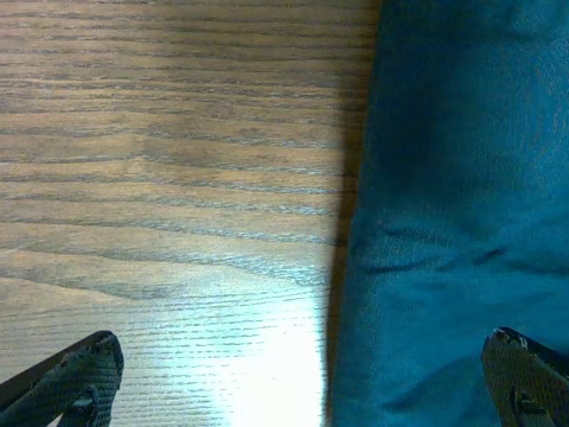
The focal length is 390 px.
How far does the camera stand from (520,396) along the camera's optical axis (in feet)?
0.261

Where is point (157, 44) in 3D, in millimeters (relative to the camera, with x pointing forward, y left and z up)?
(181, 59, 79)

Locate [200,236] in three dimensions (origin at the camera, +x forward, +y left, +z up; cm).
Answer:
(19.4, 4.1, -1.1)

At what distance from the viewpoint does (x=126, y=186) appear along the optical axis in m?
0.189

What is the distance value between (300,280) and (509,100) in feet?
0.457

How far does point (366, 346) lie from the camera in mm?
203

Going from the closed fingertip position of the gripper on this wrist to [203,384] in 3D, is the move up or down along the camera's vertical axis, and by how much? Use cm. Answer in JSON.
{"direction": "down", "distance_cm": 5.6}

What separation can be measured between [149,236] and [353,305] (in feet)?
0.356

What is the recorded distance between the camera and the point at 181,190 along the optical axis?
7.50 inches

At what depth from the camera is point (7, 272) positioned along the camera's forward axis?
0.193 metres

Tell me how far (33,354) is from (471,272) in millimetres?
229

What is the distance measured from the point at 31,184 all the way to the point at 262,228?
11.1 centimetres

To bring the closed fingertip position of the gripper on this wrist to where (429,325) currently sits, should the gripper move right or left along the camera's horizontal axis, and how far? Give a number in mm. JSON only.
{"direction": "right", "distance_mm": 75}

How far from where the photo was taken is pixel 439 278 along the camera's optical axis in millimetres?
199

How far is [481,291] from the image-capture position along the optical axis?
0.203 m

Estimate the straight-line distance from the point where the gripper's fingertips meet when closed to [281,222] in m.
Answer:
0.104

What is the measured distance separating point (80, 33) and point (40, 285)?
121 millimetres

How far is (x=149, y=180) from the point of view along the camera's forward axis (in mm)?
189

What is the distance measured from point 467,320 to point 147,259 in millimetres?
173

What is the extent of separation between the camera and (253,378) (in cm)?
20.5

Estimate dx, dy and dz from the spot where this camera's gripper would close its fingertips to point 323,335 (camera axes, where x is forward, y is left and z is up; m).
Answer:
(0.108, -0.016, -0.031)

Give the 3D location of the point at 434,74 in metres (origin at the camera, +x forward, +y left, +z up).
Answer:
(0.184, -0.073, 0.068)
